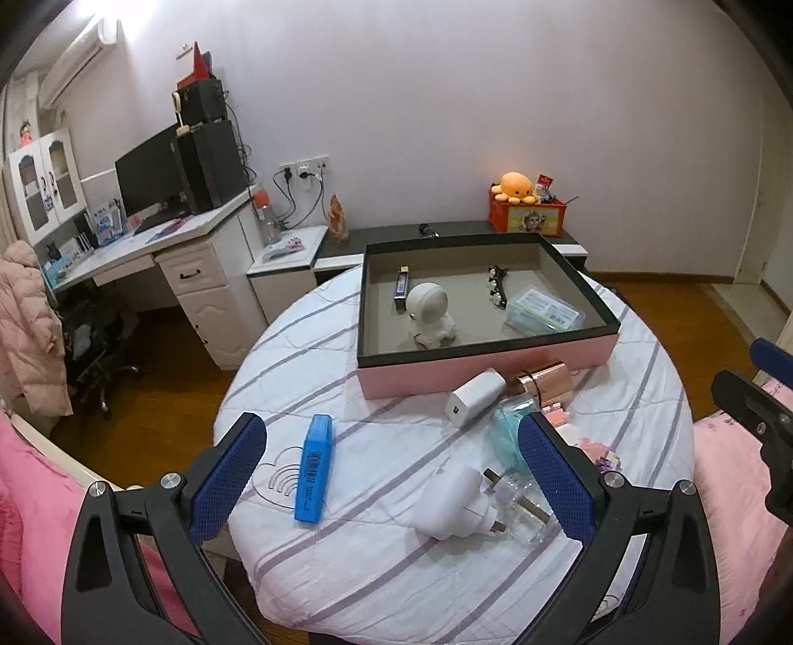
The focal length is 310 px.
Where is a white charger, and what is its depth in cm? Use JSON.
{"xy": [476, 400], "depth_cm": 24.7}
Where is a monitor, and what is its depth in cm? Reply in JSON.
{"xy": [149, 174], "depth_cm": 103.1}
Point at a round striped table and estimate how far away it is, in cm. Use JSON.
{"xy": [377, 571], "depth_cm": 17.1}
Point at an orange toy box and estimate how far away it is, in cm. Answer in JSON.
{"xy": [527, 216], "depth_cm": 117.0}
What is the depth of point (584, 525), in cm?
5.4
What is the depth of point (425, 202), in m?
1.361
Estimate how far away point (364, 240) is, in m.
1.329
